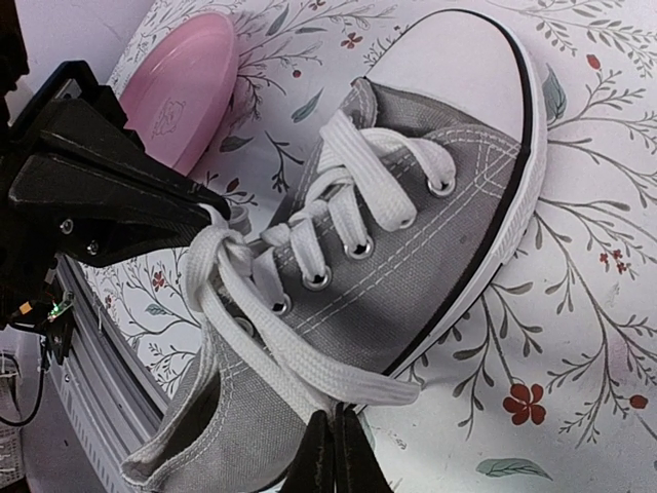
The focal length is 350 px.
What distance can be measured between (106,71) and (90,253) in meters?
0.561

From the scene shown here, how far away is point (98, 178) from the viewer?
0.324ft

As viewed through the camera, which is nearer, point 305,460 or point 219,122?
point 305,460

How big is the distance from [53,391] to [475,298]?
0.502 m

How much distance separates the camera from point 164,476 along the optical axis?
112 millimetres

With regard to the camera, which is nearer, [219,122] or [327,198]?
[327,198]

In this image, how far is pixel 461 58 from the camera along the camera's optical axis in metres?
0.109

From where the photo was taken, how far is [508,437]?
0.112 meters

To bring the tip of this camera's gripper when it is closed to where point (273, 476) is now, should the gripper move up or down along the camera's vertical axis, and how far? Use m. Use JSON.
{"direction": "down", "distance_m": 0.043}

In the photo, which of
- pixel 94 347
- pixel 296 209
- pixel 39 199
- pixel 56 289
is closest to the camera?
pixel 39 199

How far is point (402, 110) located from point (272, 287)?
0.075 metres

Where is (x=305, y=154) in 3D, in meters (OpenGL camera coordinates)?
(-0.014, 0.050, -0.191)

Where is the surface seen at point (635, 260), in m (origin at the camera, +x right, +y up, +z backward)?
(0.119, -0.006, -0.100)

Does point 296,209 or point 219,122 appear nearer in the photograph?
point 296,209

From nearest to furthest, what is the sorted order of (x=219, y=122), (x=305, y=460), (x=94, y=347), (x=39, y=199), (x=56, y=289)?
(x=305, y=460)
(x=39, y=199)
(x=219, y=122)
(x=94, y=347)
(x=56, y=289)

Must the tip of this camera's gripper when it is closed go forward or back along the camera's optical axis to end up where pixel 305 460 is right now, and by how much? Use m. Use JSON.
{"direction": "back", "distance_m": 0.027}

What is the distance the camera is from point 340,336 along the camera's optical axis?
11.1 centimetres

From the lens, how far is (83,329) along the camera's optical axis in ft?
1.001

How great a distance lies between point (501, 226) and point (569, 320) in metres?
0.049

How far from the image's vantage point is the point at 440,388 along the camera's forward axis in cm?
13.1

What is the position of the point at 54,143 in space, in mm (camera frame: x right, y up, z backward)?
(-100, 37, -97)

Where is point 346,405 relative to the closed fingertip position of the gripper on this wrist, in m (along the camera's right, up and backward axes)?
(0.003, 0.006, -0.001)

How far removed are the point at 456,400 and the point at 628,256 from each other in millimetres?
91

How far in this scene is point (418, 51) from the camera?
0.117 meters

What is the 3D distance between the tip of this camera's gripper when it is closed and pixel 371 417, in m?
0.057

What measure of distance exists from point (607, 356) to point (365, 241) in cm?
10.4

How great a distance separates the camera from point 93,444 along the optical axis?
0.860ft
